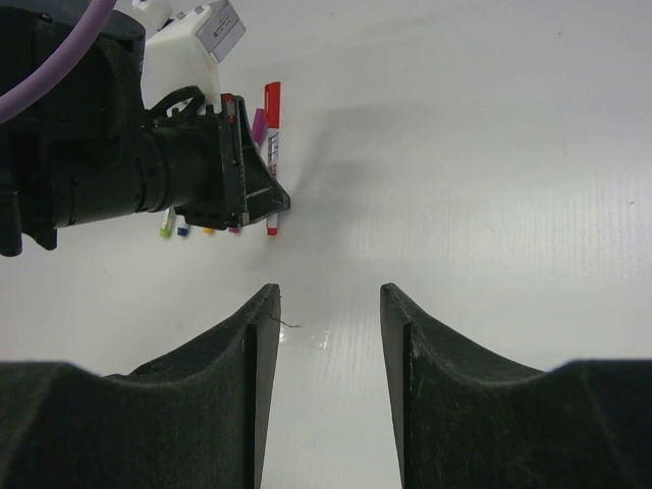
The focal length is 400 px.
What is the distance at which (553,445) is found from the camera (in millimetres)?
38

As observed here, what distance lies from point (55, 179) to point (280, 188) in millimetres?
185

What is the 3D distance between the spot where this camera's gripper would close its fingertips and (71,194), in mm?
156

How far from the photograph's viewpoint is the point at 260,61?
0.465m

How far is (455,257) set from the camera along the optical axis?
32.2 centimetres

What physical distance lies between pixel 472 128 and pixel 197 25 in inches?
9.13

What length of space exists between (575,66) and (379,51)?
18.0 centimetres

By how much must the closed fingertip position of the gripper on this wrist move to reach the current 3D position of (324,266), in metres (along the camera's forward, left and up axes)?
(0.213, 0.006, 0.001)

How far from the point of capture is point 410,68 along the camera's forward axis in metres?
0.388

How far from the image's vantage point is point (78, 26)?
0.149m

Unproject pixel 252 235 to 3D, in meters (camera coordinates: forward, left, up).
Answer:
(0.401, 0.081, 0.014)

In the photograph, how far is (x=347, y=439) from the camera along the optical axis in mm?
315

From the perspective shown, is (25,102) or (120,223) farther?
(120,223)

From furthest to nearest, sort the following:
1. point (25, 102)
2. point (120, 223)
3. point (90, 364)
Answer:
point (120, 223) > point (90, 364) > point (25, 102)

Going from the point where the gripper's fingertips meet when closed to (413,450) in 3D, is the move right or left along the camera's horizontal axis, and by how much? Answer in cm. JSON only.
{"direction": "right", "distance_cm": 1.9}

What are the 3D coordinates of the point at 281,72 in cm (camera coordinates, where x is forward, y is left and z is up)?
(44.7, 5.7, 19.9)

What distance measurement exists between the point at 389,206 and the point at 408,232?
0.100ft

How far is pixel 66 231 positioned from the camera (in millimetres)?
509

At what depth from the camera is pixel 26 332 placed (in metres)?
0.485

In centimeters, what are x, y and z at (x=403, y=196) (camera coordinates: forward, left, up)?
(35.3, -6.3, 4.7)

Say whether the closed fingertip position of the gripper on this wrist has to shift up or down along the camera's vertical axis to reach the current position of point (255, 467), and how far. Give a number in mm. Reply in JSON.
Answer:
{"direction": "down", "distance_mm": 38}

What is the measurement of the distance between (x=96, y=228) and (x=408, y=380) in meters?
0.506

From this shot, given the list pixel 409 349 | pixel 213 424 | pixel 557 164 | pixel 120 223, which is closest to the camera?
pixel 213 424

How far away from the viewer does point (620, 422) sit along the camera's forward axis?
3.2 cm

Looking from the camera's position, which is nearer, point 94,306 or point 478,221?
point 478,221

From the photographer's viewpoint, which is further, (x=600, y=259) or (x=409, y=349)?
(x=600, y=259)

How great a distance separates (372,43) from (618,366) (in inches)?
17.31
